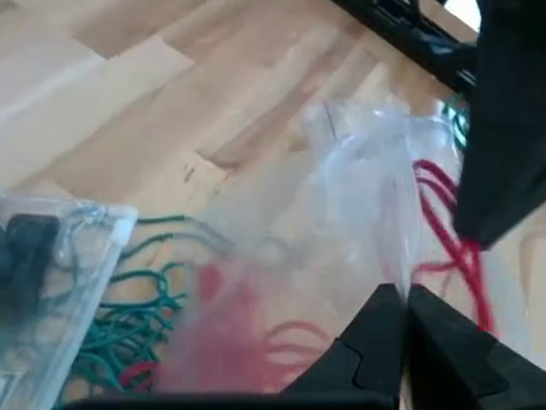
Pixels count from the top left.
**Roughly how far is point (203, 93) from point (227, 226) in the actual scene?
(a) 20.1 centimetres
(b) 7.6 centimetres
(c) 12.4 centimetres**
c

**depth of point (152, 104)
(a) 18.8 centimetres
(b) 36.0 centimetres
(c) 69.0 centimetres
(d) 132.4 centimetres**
b

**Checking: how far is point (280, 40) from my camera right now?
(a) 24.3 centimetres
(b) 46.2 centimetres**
b

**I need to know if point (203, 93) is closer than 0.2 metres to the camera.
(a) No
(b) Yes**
a

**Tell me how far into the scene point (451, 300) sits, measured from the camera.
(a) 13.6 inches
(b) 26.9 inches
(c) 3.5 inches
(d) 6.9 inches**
a

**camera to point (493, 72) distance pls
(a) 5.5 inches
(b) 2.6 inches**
a

